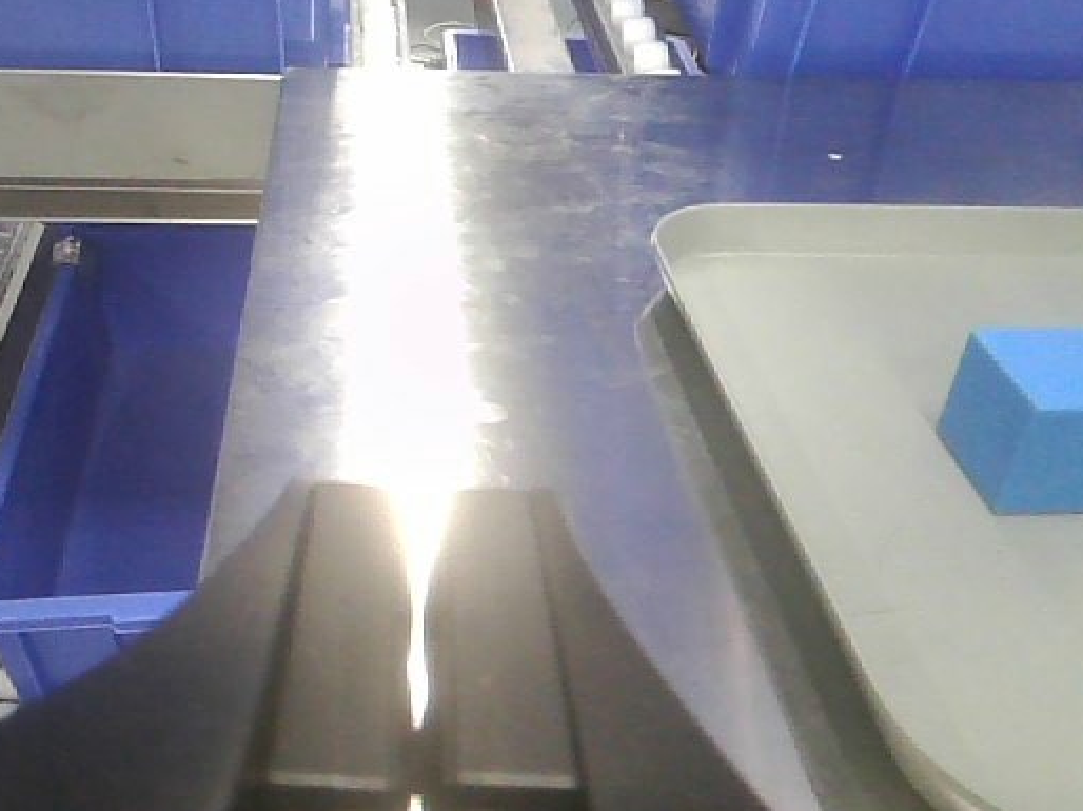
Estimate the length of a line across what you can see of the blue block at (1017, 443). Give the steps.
Real size ≈ 4.8 cm
Edge pixels: (1017, 327), (1017, 512)
Size in the image = 512 − 327 = 185 px
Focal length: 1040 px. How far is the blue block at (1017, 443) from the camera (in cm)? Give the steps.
Distance from the camera = focal length × real size / size in the image = 1040 × 4.8 / 185 = 27.0 cm
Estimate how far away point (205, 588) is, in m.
0.094
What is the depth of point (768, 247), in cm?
38.7
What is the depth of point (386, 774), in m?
0.076
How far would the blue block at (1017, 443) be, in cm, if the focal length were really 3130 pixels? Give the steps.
Distance from the camera = focal length × real size / size in the image = 3130 × 4.8 / 185 = 81.2 cm
